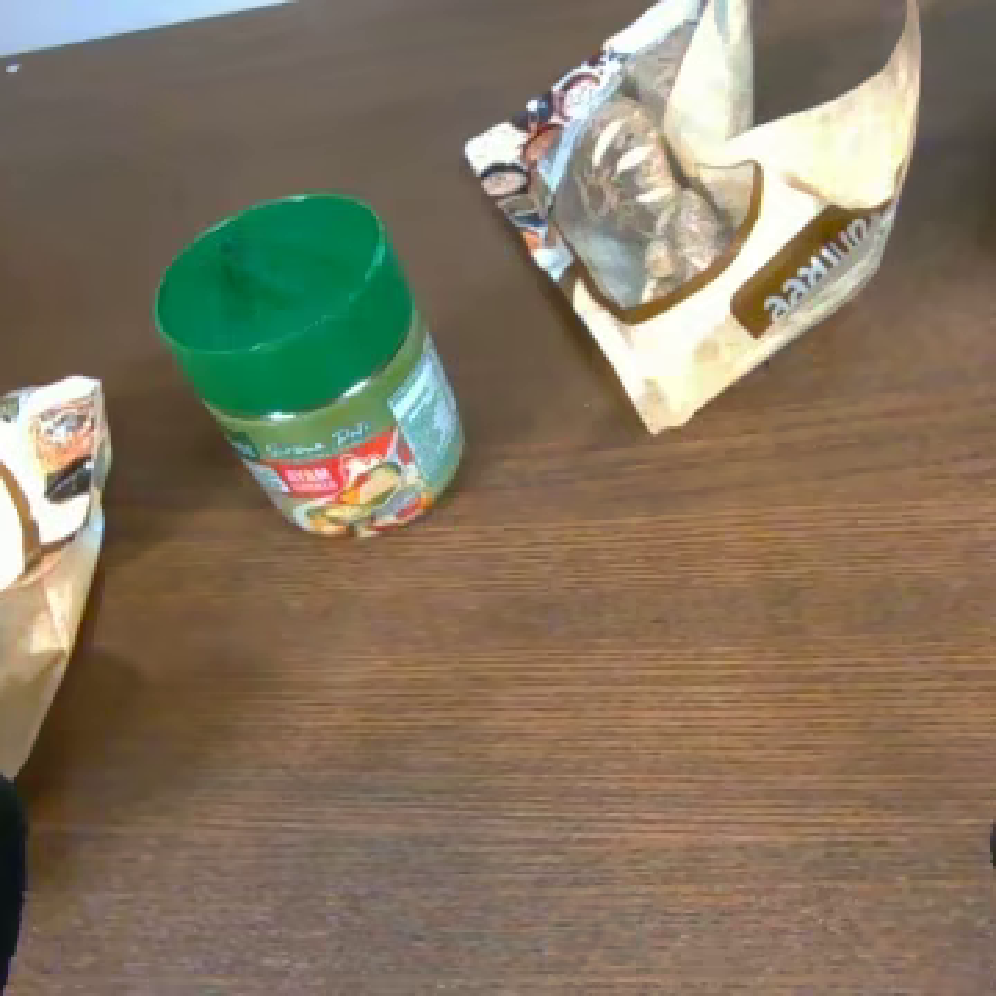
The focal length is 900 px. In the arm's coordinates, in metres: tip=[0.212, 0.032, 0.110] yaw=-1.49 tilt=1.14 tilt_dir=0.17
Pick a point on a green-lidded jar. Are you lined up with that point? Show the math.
Green-lidded jar: pixel (286, 314)
Spot straight below the gripper: below the picture
Offset right in the picture ≈ -0.077 m
Offset up in the picture ≈ 0.148 m
Picture right, in the arm's axes = (cos(yaw), sin(yaw)) = (cos(-1.49), sin(-1.49)) = (0.081, -0.997)
Picture up, in the arm's axes = (-sin(yaw), cos(yaw)) = (0.997, 0.081)
Move = offset right × picture right + offset up × picture up = -0.077 × (0.081, -0.997) + 0.148 × (0.997, 0.081) = (0.141, 0.089) m
New position = tip + move = (0.212, 0.032) + (0.141, 0.089) = (0.353, 0.121) m
Distance to move = √(0.141² + 0.089²) = 0.167 m
Lined up (within 0.02 m)? 0.167 ≥ 0.02, so no
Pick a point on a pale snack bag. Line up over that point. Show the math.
Pale snack bag: pixel (704, 222)
Spot straight below the gripper: below the picture
Offset right in the picture ≈ 0.034 m
Offset up in the picture ≈ 0.223 m
Picture right, in the arm's axes = (cos(yaw), sin(yaw)) = (cos(-1.49), sin(-1.49)) = (0.081, -0.997)
Picture up, in the arm's axes = (-sin(yaw), cos(yaw)) = (0.997, 0.081)
Move = offset right × picture right + offset up × picture up = 0.034 × (0.081, -0.997) + 0.223 × (0.997, 0.081) = (0.225, -0.016) m
New position = tip + move = (0.212, 0.032) + (0.225, -0.016) = (0.437, 0.016) m
Distance to move = √(0.225² + (-0.016)²) = 0.226 m
Lined up before the move (within 0.02 m)? 0.226 ≥ 0.02, so no
